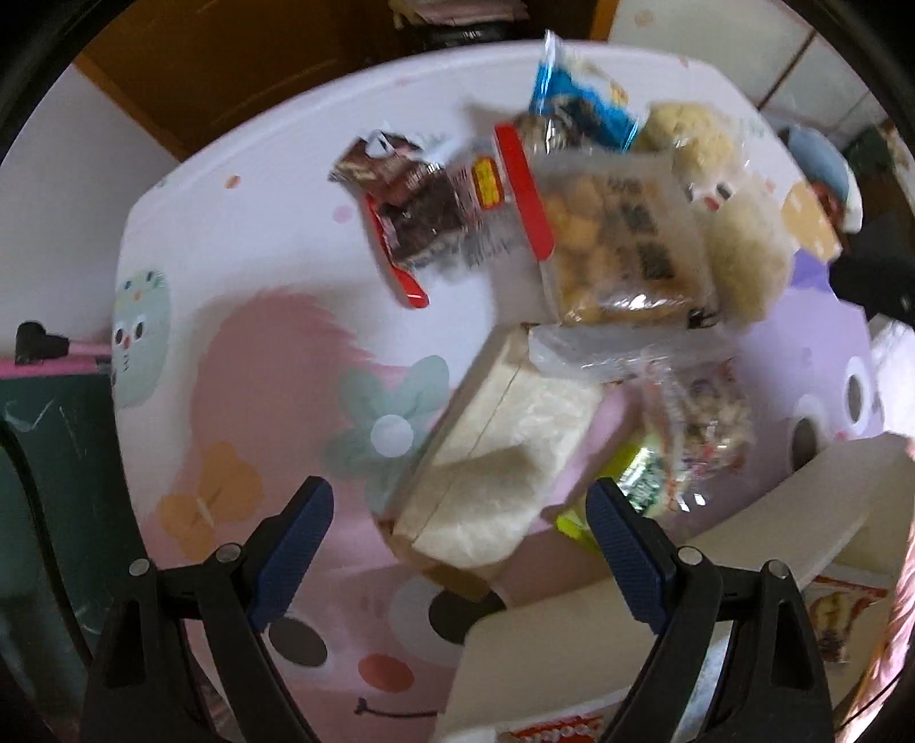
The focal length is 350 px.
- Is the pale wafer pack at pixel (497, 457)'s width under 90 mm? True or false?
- True.
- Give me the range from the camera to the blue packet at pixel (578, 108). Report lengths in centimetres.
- Estimated at 12.4 cm.
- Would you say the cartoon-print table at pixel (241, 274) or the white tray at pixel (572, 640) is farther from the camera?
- The cartoon-print table is farther.
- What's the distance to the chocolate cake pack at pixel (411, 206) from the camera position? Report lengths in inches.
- Maybe 6.1 in.
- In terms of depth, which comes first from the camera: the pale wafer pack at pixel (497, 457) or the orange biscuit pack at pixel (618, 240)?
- The orange biscuit pack is closest.
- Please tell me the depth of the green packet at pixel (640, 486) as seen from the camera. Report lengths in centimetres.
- Somewhere near 14.2 cm.
